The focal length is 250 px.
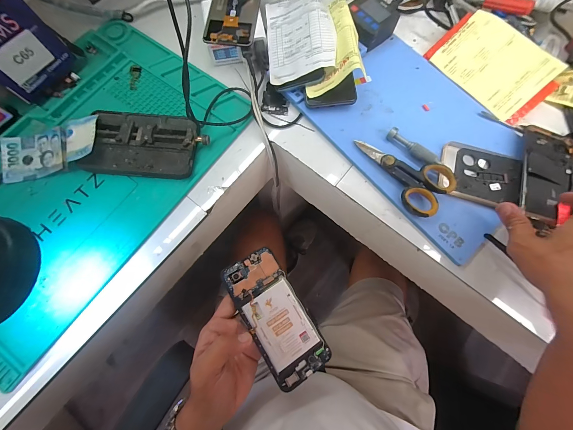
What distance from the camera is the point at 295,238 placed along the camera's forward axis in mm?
958

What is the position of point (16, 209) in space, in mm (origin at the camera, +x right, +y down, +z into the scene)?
(-344, -7, 321)

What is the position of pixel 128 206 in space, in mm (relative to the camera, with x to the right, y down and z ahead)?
(-206, -11, 329)

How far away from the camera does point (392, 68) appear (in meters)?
0.403

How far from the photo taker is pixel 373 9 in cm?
39.4

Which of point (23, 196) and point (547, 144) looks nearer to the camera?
point (23, 196)

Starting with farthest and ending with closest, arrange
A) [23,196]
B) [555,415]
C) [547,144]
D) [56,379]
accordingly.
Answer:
[547,144] > [23,196] > [56,379] > [555,415]

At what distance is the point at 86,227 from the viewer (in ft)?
1.049

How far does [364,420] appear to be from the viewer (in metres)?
0.315

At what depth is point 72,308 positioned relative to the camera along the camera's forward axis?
0.966 feet

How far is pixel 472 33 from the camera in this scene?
1.286 feet

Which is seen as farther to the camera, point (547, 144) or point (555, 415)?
point (547, 144)

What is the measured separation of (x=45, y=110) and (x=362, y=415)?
1.977ft

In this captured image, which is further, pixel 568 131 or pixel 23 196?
pixel 568 131

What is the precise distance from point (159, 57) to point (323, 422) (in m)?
0.556

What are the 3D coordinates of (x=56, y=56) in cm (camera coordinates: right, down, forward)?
(-32.5, -22.5, 35.7)

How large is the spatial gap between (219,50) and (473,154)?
15.88 inches

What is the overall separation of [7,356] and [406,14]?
29.49 inches

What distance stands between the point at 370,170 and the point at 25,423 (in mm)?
528

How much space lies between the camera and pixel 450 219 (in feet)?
1.098

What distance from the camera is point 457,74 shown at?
1.309 ft

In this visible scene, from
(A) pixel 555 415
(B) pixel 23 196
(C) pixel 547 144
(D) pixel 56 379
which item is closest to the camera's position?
(A) pixel 555 415

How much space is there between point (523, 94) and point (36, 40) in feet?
2.257
